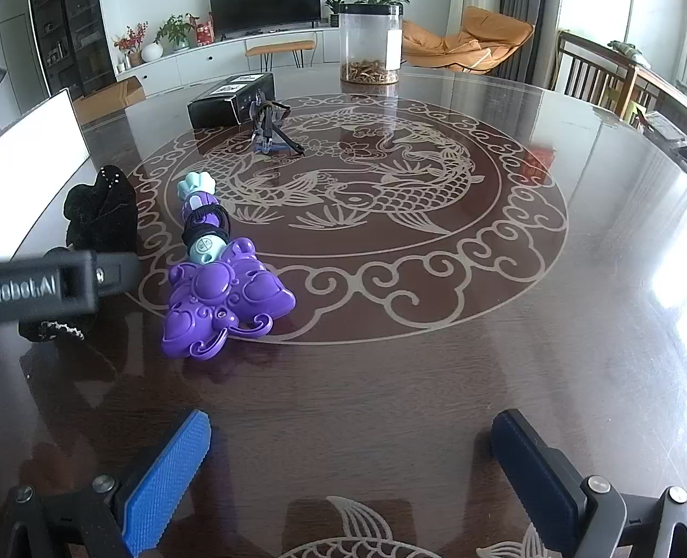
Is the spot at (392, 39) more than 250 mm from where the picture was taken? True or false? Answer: True
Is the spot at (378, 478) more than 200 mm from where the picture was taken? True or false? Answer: False
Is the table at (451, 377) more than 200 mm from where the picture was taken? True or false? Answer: False
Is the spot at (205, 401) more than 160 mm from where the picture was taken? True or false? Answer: False
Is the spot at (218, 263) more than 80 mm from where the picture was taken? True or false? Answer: True
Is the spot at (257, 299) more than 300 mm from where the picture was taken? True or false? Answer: False
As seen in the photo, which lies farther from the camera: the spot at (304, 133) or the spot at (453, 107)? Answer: The spot at (453, 107)
